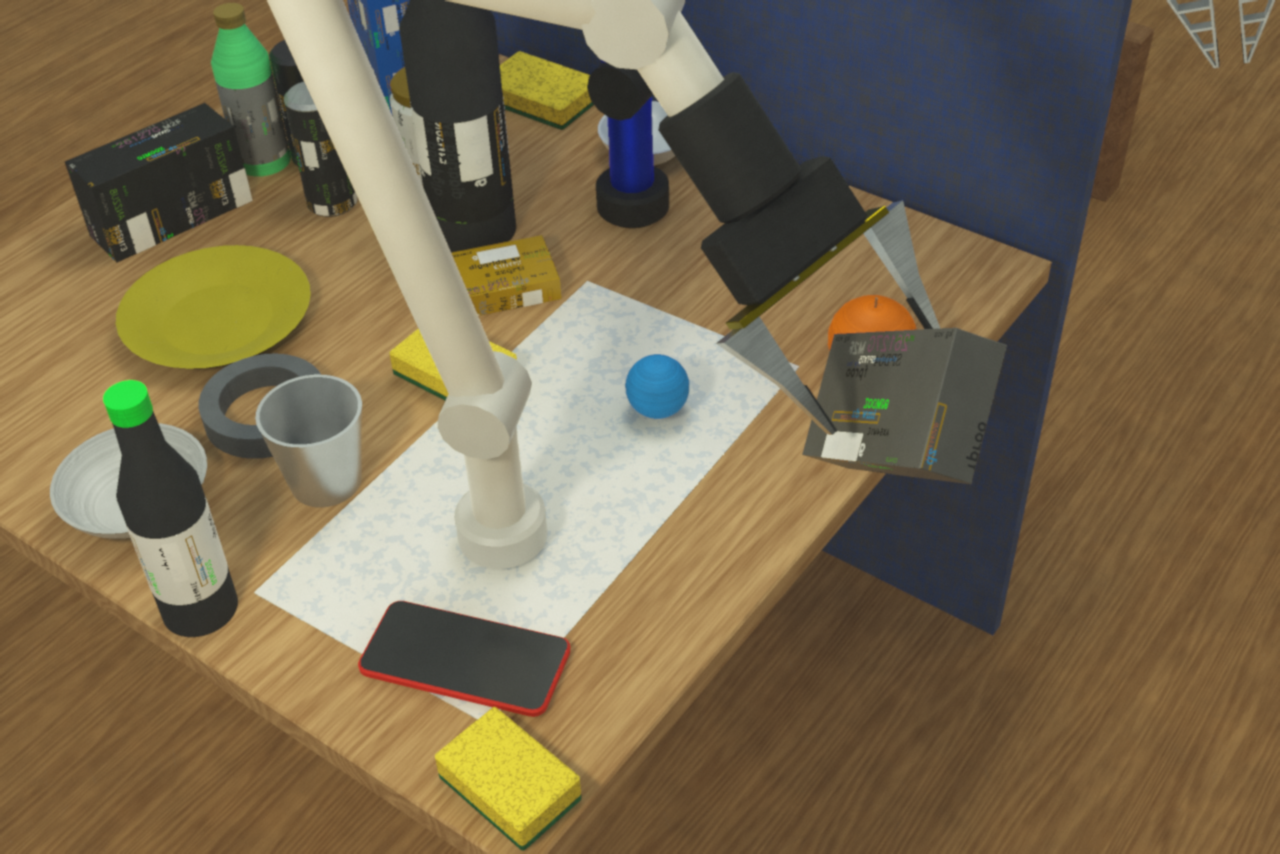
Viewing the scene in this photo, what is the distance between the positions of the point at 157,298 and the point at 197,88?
156.9 cm

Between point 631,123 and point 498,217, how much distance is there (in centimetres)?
16.0

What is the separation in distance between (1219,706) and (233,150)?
4.270 ft

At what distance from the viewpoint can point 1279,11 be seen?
3028 millimetres

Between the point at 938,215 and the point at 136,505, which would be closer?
the point at 136,505

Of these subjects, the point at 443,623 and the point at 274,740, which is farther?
the point at 274,740

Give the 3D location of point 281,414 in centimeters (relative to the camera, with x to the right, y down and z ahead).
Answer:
(-30.1, -1.0, 130.6)

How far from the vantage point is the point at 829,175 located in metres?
1.032

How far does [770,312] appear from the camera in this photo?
1478 millimetres

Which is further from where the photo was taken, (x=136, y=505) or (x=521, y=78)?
(x=521, y=78)

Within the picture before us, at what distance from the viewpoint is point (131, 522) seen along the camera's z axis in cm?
113.0

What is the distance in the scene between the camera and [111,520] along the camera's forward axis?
4.273ft

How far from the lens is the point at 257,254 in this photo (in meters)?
1.533

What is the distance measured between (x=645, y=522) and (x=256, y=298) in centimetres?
48.2

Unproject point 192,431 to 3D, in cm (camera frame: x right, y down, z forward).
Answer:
(-39.8, 0.4, 138.3)

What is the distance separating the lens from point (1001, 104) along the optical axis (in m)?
1.483

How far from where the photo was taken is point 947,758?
1829mm
